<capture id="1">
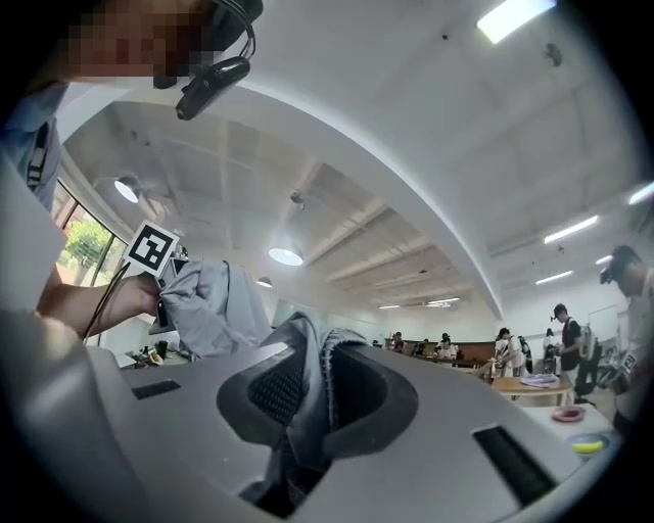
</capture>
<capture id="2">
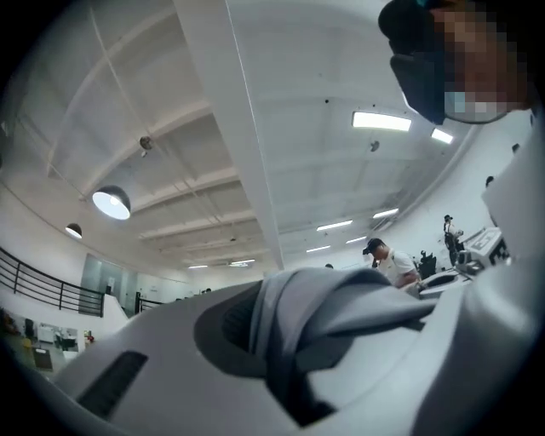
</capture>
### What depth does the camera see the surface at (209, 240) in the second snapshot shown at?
16.6 feet

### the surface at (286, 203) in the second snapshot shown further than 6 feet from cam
yes

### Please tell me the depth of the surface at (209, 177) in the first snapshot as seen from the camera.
8.5 feet

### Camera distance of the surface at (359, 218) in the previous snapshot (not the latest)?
11.0 feet

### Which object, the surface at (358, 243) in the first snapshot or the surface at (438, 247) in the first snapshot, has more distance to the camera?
the surface at (358, 243) in the first snapshot

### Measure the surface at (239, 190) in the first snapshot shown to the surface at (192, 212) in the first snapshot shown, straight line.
7.2 feet

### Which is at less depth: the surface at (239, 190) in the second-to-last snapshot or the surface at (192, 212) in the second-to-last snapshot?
the surface at (239, 190) in the second-to-last snapshot

